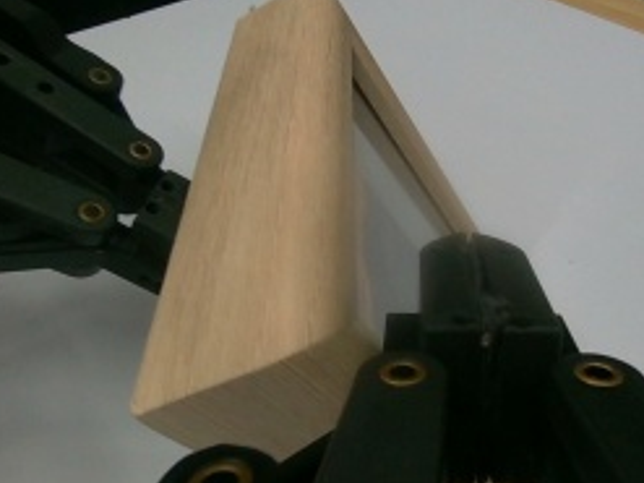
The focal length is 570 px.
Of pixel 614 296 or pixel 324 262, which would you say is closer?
pixel 324 262

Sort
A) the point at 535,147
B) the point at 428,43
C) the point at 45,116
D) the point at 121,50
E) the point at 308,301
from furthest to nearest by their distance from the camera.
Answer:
1. the point at 121,50
2. the point at 428,43
3. the point at 535,147
4. the point at 45,116
5. the point at 308,301

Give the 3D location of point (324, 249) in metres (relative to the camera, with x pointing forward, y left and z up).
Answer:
(0.081, -0.001, -0.001)

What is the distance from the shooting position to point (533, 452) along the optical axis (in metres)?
0.073

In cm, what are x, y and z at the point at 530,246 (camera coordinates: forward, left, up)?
(23.8, -9.1, -0.2)

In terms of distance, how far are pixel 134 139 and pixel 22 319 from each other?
14.4 cm

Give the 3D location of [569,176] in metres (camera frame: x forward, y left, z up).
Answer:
(0.267, -0.123, 0.033)

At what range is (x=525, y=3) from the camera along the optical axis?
41.1cm

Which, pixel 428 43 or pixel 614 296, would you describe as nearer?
pixel 614 296

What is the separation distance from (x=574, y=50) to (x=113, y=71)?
307 millimetres

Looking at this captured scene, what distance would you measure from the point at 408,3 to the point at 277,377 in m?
0.415

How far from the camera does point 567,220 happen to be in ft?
0.806

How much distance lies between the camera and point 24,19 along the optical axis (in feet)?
0.477

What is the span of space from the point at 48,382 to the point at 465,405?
7.75 inches

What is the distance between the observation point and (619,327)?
201mm

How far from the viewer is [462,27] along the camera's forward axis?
1.291ft

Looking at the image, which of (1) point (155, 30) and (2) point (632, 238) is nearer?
(2) point (632, 238)

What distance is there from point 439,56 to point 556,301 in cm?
21.1

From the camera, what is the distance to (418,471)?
2.01 inches

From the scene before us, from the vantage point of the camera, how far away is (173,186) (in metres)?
0.148

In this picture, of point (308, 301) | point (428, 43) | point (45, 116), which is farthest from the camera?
point (428, 43)

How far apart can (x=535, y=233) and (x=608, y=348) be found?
6.5 cm

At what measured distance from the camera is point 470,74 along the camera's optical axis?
347mm
